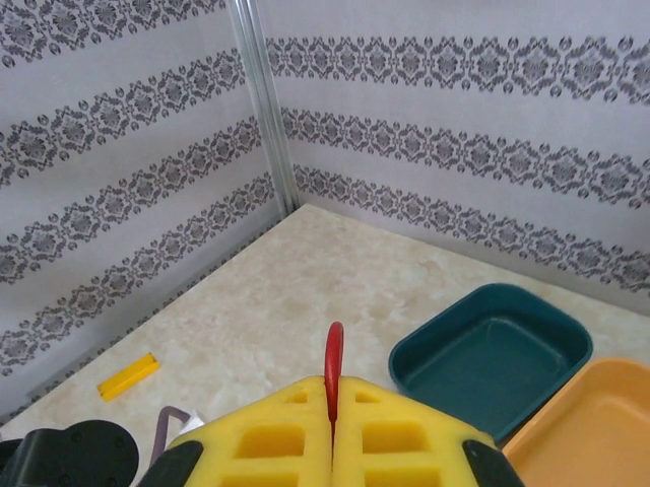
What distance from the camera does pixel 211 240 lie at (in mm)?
865

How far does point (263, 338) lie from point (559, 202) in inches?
19.68

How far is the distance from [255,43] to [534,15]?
0.50m

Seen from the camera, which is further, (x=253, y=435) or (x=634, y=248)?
(x=634, y=248)

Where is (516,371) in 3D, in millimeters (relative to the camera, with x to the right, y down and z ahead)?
(261, 169, 541)

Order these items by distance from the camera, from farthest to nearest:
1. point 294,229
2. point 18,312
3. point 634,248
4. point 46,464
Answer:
point 294,229 > point 18,312 > point 634,248 > point 46,464

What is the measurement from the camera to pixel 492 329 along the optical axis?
602mm

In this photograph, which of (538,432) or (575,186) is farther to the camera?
(575,186)

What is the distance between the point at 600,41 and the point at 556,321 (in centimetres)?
34.6

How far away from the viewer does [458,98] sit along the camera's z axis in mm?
591

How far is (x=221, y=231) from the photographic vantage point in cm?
87.6

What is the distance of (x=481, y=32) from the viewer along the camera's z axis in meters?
0.52

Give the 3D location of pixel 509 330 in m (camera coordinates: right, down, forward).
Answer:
(0.276, 0.124, 0.595)

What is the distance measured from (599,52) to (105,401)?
32.07 inches

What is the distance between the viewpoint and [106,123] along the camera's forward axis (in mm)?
629

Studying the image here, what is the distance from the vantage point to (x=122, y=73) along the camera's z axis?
2.047 ft

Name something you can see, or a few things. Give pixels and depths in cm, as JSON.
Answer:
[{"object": "teal tray", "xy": [488, 355], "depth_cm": 56.8}]

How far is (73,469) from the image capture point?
0.24 metres
